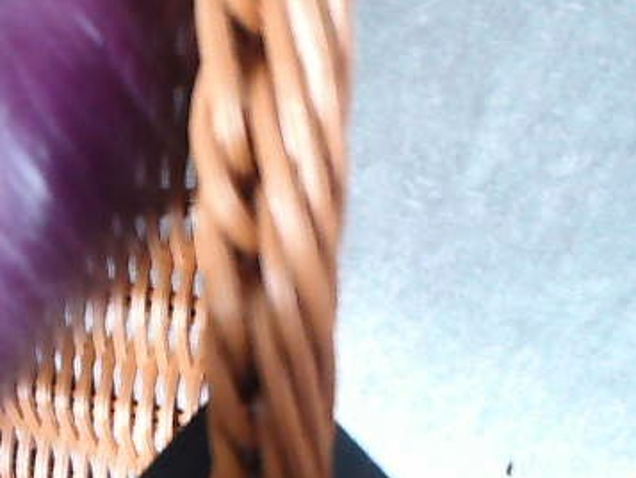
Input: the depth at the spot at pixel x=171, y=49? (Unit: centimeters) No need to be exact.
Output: 15 centimeters
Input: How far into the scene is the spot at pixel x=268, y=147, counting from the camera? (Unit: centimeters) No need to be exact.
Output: 8 centimeters
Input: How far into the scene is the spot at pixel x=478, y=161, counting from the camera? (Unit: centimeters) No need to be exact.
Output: 28 centimeters
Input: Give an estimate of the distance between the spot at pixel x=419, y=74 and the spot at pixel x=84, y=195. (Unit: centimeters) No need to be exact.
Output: 16 centimeters
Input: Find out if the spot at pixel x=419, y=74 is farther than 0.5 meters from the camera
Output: No
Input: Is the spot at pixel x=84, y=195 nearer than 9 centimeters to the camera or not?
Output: No
